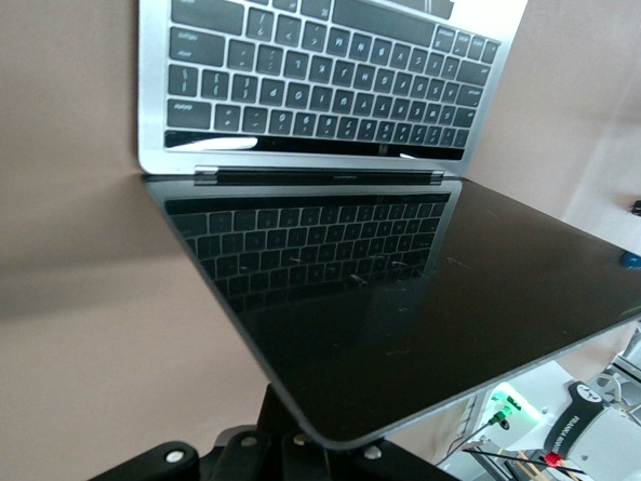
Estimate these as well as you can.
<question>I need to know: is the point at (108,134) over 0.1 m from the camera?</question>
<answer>yep</answer>
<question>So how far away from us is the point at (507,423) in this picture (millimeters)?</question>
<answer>717 mm</answer>
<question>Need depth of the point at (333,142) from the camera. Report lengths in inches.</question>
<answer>12.2 in</answer>
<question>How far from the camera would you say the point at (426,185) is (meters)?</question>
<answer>0.360 m</answer>
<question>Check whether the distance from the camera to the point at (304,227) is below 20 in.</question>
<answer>yep</answer>
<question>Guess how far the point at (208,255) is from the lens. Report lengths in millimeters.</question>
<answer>183 mm</answer>
